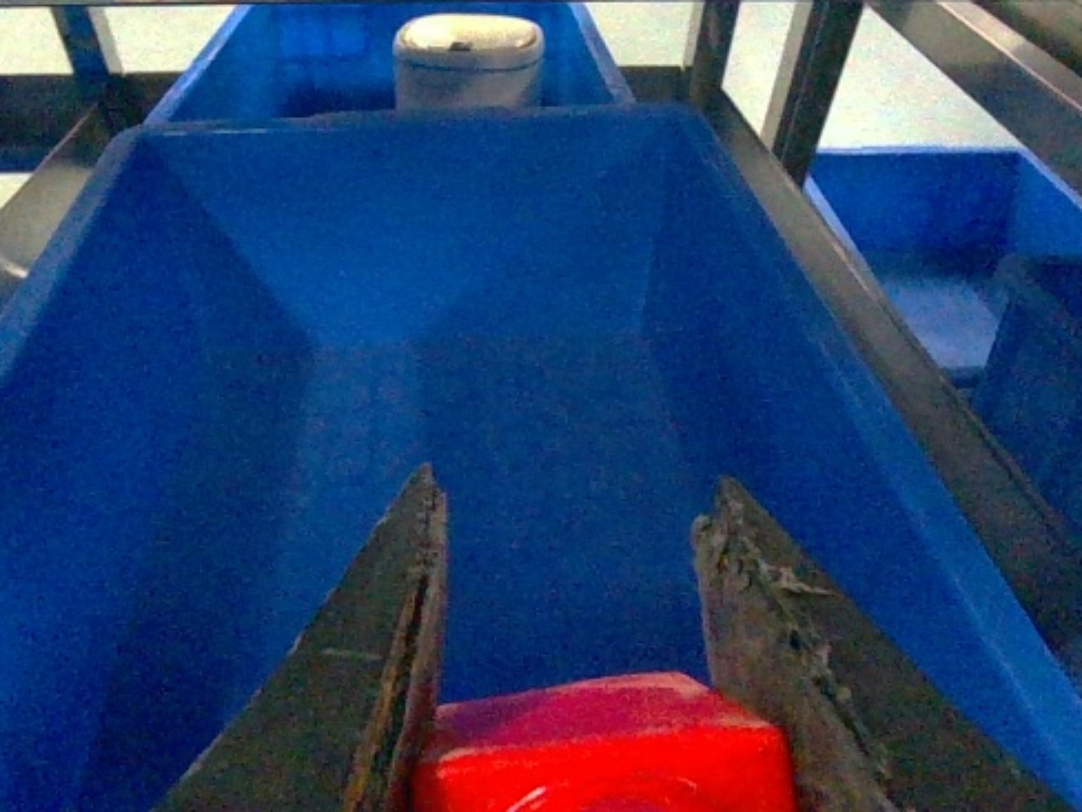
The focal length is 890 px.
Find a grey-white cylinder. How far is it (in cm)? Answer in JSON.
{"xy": [466, 58], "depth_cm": 77.8}
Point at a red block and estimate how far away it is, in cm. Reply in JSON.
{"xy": [601, 750], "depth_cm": 7.2}
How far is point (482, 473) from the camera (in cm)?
53.8
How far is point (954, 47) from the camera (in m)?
0.691
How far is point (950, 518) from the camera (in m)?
0.288
